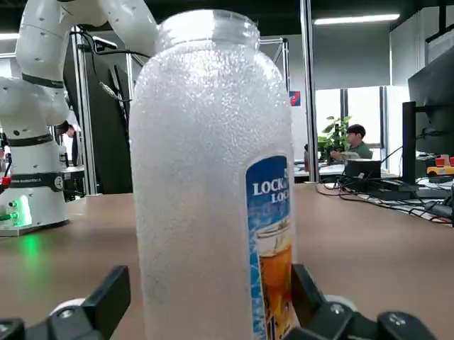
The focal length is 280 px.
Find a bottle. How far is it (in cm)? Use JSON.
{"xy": [210, 177], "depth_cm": 11.5}
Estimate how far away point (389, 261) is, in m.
0.416
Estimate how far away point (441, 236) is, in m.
0.512
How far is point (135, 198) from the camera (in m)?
0.134
